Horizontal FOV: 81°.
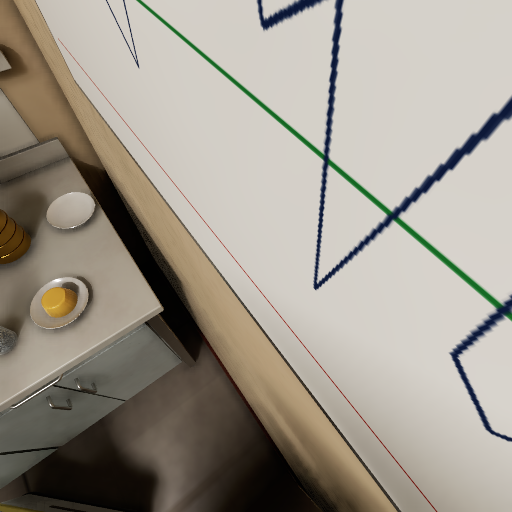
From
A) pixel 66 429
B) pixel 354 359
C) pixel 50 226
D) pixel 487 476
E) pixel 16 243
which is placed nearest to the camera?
pixel 487 476

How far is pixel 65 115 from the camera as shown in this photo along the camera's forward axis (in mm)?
894

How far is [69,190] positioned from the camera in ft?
2.968

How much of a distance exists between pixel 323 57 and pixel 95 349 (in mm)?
780

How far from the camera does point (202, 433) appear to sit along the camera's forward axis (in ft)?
4.442

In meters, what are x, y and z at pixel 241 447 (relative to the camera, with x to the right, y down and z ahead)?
(-0.065, 0.859, 1.332)

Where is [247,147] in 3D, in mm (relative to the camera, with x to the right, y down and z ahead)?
(-3, -40, 110)

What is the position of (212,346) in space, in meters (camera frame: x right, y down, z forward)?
(-0.200, 0.417, 1.367)

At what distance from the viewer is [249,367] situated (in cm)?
58.4

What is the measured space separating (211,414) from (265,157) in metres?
1.521

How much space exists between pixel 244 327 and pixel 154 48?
1.057ft

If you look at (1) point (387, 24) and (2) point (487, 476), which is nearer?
(1) point (387, 24)

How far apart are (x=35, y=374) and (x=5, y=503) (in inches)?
31.36

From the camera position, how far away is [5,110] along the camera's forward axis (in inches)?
31.29

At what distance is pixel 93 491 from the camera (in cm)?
123.9

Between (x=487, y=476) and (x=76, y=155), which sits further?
(x=76, y=155)

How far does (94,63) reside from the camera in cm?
25.3

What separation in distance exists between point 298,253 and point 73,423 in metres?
1.385

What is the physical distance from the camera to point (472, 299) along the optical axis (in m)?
0.064

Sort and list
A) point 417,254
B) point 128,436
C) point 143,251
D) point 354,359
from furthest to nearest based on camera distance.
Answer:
point 143,251
point 128,436
point 354,359
point 417,254

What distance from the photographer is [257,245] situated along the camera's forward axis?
155 millimetres

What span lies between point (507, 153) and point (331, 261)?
0.203ft

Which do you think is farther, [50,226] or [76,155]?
[76,155]
